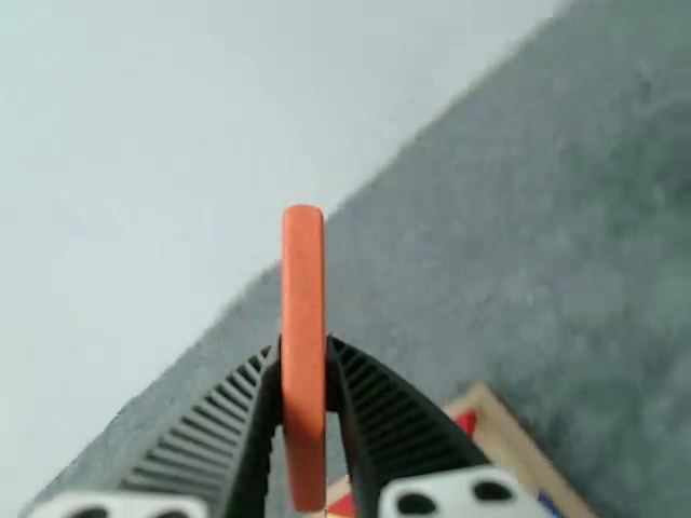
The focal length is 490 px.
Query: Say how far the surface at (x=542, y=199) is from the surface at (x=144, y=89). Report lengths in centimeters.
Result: Somewhere around 33.7 centimeters.
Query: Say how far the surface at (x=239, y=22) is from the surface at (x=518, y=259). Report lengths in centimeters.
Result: Somewhere around 30.5 centimeters.
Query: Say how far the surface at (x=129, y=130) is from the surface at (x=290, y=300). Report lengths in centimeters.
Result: Somewhere around 39.4 centimeters.
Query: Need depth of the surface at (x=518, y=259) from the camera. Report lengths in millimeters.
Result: 320 millimeters, roughly.
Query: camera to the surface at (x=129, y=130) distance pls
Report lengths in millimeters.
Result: Its depth is about 432 millimeters.
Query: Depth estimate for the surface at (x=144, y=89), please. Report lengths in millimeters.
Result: Roughly 419 millimeters.
